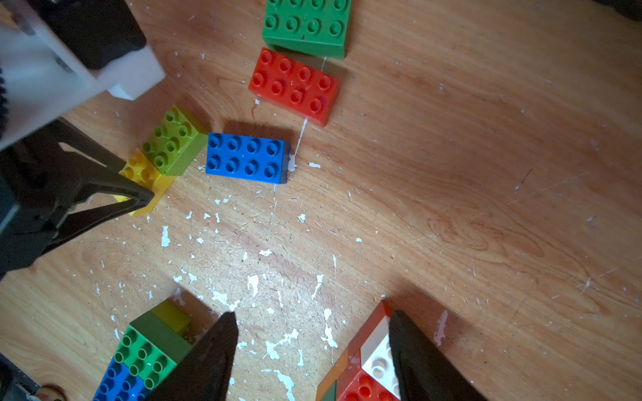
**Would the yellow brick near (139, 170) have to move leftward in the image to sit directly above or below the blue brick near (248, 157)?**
no

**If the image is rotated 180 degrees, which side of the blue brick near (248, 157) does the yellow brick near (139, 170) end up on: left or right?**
right

